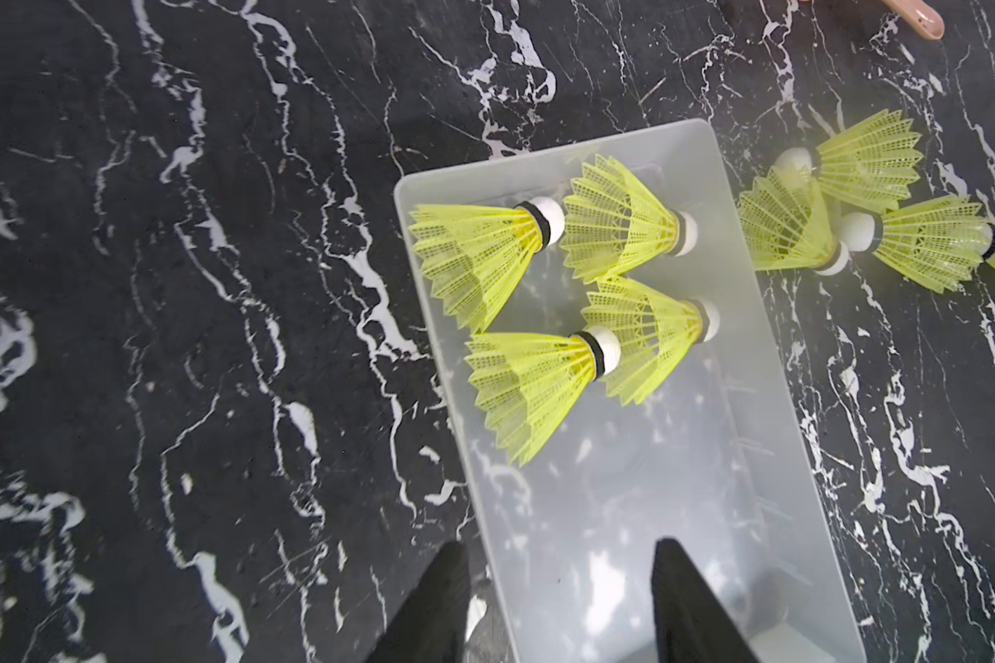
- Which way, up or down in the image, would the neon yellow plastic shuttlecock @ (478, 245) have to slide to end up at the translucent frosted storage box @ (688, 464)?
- down
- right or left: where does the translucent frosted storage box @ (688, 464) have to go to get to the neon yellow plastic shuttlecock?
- left
